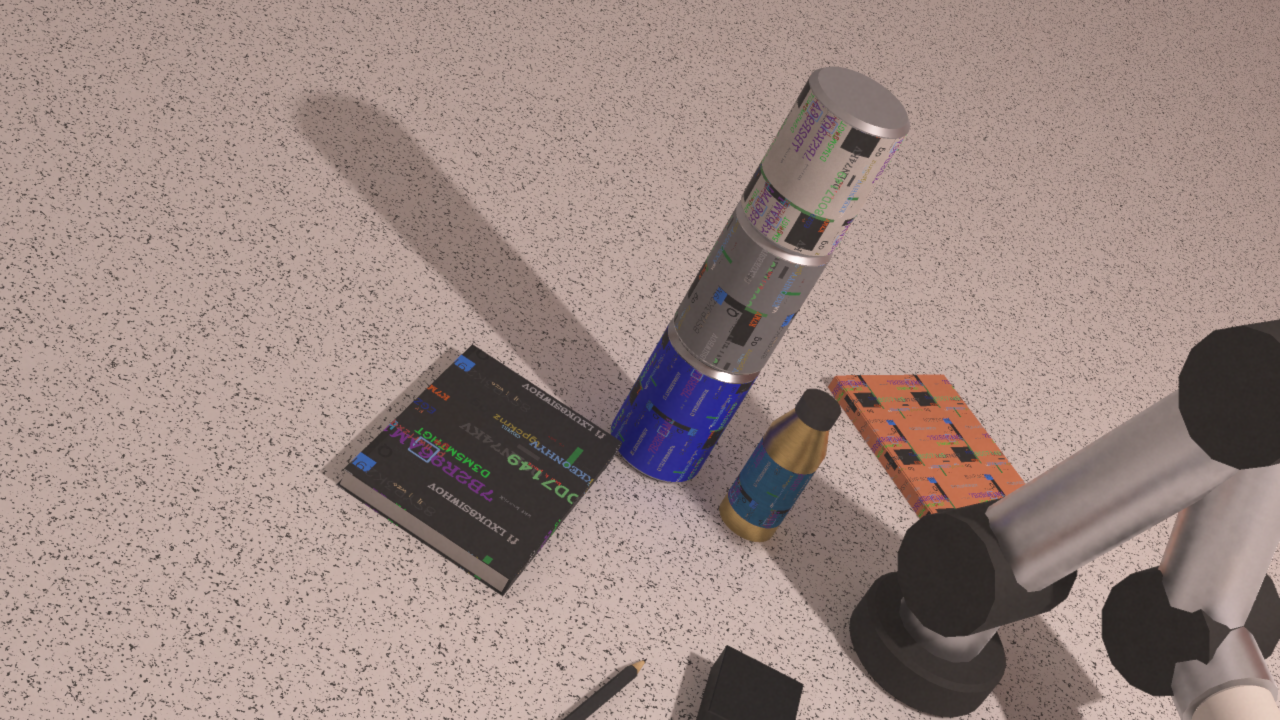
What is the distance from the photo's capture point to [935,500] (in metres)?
1.562

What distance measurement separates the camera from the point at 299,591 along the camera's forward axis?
1.218 metres

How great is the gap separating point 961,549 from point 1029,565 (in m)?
0.046

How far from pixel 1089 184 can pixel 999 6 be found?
37.9 centimetres

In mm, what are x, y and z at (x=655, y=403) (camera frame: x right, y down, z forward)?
(11, 31, 1417)

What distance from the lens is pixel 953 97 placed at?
2193mm

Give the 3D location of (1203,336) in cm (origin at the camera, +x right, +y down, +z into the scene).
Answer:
(57.1, -2.4, 201.3)

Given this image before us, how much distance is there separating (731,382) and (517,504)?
6.95 inches

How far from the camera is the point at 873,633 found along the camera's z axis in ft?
4.530

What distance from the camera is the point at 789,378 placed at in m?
1.629

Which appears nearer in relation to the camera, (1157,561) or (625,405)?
(625,405)

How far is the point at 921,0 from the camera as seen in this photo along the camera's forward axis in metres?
2.365

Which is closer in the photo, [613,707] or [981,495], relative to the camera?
[613,707]

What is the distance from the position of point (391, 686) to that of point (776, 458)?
349mm

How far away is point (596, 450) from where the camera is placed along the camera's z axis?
1.421m

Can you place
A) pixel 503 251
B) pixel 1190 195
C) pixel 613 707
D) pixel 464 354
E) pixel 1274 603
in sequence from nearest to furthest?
pixel 613 707
pixel 1274 603
pixel 464 354
pixel 503 251
pixel 1190 195

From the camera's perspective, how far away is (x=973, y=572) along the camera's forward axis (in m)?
1.321

